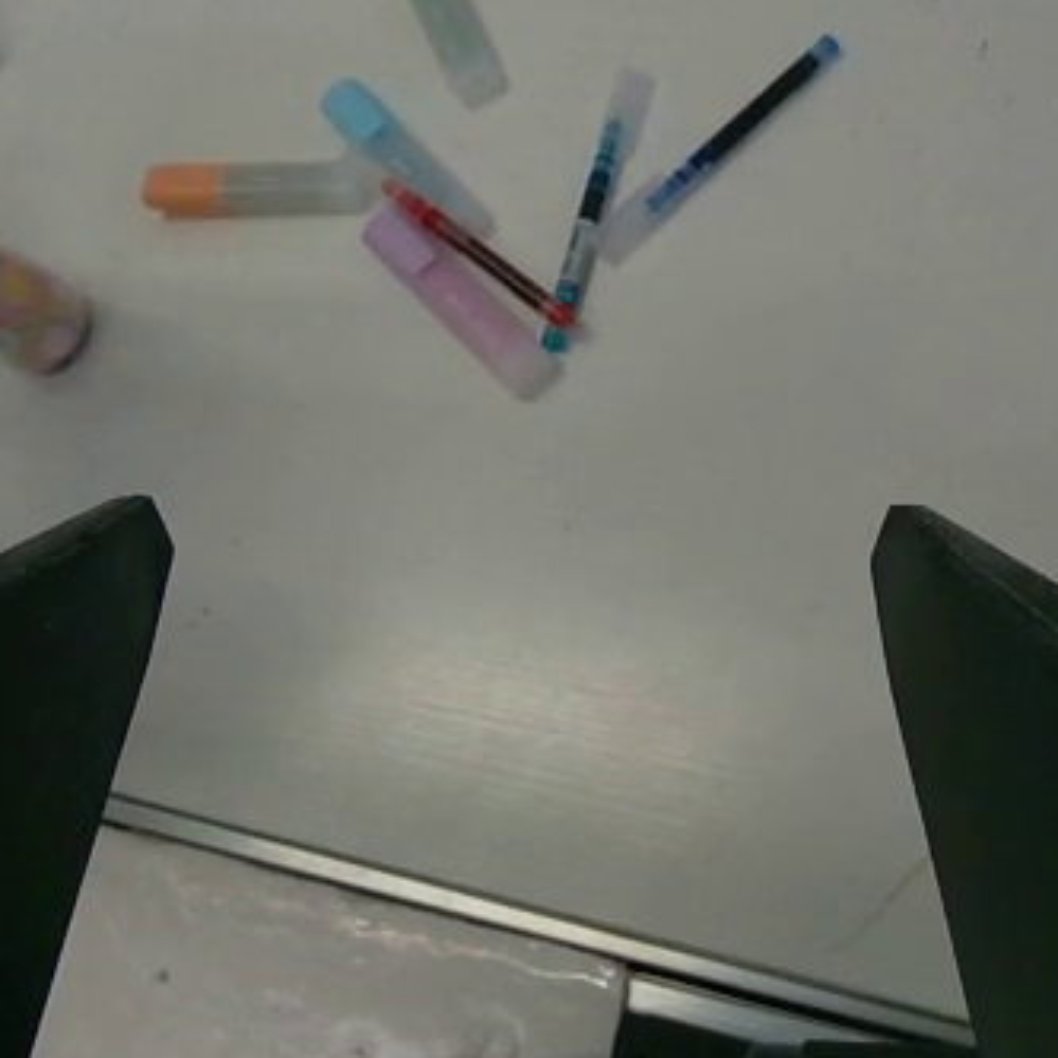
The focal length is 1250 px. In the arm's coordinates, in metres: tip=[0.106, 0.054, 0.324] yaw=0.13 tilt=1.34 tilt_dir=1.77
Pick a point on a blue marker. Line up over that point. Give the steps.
Blue marker: at (656, 201)
Going straight down, the gripper lands at: (825, 825)
Gap right in the image ≈ -0.049 m
Gap up in the image ≈ 0.252 m
Image right, in the arm's axes = (cos(yaw), sin(yaw)) = (cos(0.13), sin(0.13)) = (0.992, 0.130)
Image up, in the arm's axes = (-sin(yaw), cos(yaw)) = (-0.130, 0.992)
Move = gap right * image right + gap up * image up = -0.049 * (0.992, 0.130) + 0.252 * (-0.130, 0.992) = (-0.081, 0.244) m
New position = tip + move = (0.106, 0.054) + (-0.081, 0.244) = (0.025, 0.298) m
Distance to move = sqrt((-0.081)^2 + 0.244^2) = 0.257 m
Lined up before moving (within 0.02 m)? 0.257 >= 0.02, so no
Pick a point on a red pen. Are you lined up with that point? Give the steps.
Red pen: at (401, 195)
Going straight down, the gripper lands at: (825, 825)
Gap right in the image ≈ -0.163 m
Gap up in the image ≈ 0.271 m
Image right, in the arm's axes = (cos(yaw), sin(yaw)) = (cos(0.13), sin(0.13)) = (0.992, 0.130)
Image up, in the arm's axes = (-sin(yaw), cos(yaw)) = (-0.130, 0.992)
Move = gap right * image right + gap up * image up = -0.163 * (0.992, 0.130) + 0.271 * (-0.130, 0.992) = (-0.197, 0.248) m
New position = tip + move = (0.106, 0.054) + (-0.197, 0.248) = (-0.091, 0.302) m
Distance to move = sqrt((-0.197)^2 + 0.248^2) = 0.317 m
Lined up (within 0.02 m)? 0.317 >= 0.02, so no
